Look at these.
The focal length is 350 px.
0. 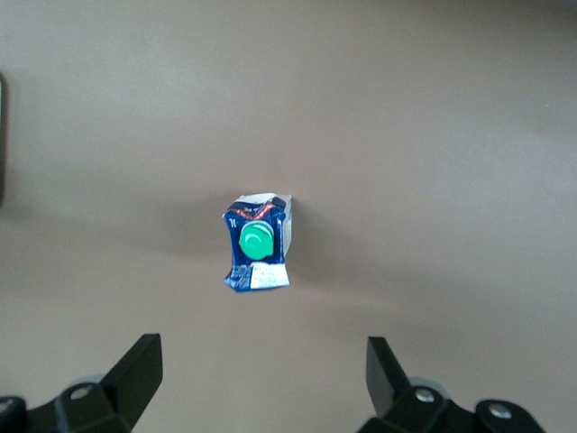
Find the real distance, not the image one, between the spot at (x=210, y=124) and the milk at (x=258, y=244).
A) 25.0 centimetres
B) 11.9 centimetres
A
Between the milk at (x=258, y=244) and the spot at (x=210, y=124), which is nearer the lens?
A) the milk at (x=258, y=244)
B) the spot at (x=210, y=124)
A
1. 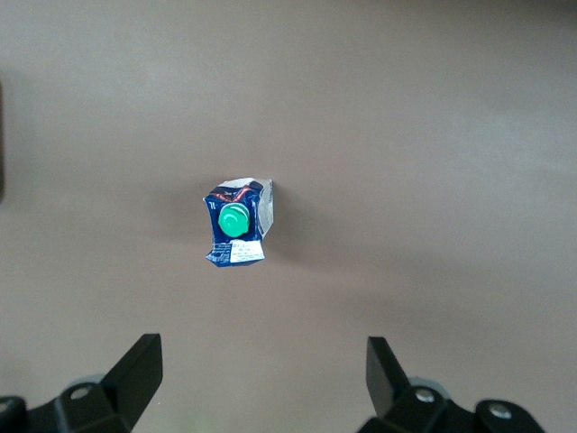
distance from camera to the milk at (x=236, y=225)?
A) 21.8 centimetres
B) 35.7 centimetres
B
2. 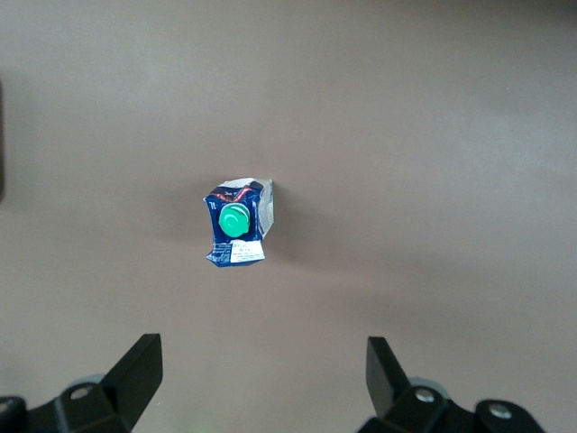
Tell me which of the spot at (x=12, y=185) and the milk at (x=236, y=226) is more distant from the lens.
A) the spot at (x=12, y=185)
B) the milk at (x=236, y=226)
A
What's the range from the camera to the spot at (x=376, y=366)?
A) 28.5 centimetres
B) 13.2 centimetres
B
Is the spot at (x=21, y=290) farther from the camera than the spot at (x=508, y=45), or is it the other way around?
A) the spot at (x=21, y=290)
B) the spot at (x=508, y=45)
A
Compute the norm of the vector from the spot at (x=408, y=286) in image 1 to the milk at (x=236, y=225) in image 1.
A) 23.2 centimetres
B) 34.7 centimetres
B
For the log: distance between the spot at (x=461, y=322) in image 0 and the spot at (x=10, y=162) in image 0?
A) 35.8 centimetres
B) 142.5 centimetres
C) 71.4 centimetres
C
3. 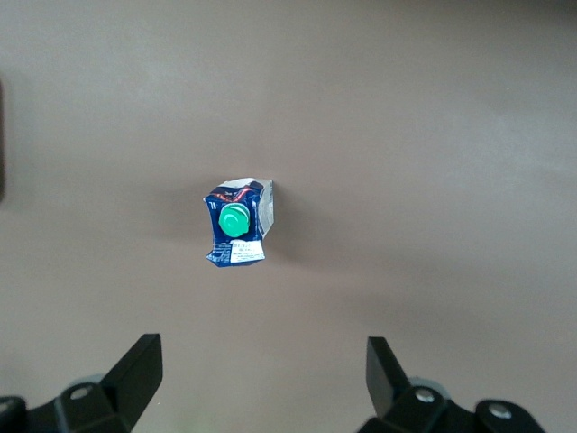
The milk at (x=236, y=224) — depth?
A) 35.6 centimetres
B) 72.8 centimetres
A
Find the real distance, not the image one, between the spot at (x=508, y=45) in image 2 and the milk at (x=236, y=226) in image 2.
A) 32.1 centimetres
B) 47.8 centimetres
B
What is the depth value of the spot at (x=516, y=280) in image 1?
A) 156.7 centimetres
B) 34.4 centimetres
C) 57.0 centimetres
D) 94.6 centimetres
C
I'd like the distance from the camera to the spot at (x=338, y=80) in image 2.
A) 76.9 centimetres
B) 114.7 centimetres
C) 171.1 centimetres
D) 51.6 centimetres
D
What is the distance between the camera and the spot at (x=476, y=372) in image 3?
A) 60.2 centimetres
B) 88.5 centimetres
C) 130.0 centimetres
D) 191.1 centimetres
A
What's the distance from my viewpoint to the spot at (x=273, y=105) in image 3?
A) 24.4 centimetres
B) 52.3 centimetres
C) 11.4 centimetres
B
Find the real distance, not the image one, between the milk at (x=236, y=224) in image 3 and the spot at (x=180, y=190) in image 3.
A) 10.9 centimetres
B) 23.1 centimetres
B
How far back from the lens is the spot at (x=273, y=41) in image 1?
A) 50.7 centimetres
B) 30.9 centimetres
A
